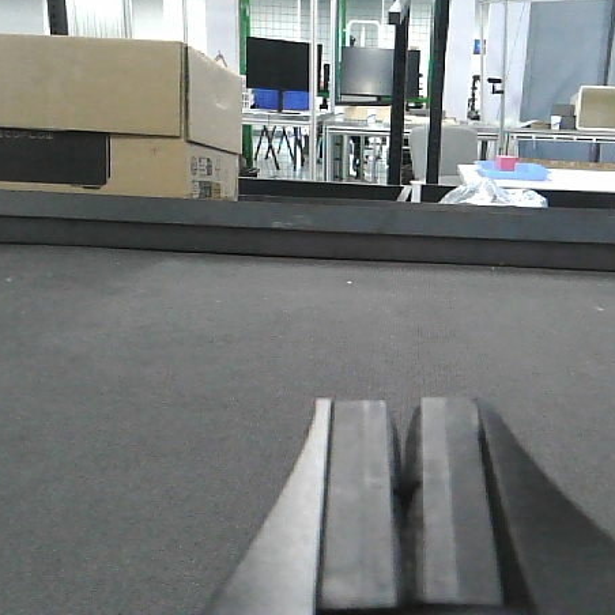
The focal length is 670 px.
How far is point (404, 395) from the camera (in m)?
0.537
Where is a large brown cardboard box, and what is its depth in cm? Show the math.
Pixel: (161, 105)
Edges: (98, 190), (105, 39)
Apparent size = √((105 - 98)² + (190 - 39)²) = 151 px
Physical size ≈ 20.4 cm
Depth = focal length · physical size / apparent size = 670 · 20.4 / 151 = 90.5 cm
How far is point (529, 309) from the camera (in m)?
0.754
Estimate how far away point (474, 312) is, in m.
0.738
